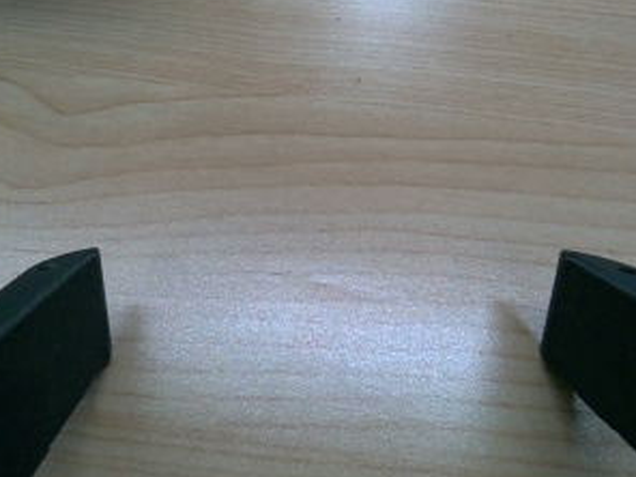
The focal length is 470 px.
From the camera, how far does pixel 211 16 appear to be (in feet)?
0.495

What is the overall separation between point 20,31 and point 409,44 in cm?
12.5

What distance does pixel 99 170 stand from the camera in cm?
11.9

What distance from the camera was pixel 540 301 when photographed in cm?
10.8

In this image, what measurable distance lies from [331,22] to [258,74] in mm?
33

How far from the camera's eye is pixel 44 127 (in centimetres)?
12.5

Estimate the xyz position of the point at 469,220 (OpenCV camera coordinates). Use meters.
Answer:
(0.037, -0.005, 0.120)

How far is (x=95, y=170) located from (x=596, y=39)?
15.8 cm

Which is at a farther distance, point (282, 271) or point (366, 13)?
point (366, 13)

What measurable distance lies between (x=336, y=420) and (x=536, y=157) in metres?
0.088

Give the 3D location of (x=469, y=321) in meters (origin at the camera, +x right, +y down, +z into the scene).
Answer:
(0.033, 0.018, 0.106)

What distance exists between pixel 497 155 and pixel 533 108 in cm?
2.2

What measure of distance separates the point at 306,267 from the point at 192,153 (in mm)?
45

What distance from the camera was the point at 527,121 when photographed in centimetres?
13.7

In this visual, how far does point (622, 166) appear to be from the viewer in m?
0.131

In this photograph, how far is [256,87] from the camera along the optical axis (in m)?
0.137

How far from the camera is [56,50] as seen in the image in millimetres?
140

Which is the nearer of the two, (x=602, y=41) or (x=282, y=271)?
(x=282, y=271)

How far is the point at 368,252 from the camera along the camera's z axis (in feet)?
0.373

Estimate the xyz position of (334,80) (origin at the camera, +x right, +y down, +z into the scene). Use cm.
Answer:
(0.5, -4.7, 14.0)
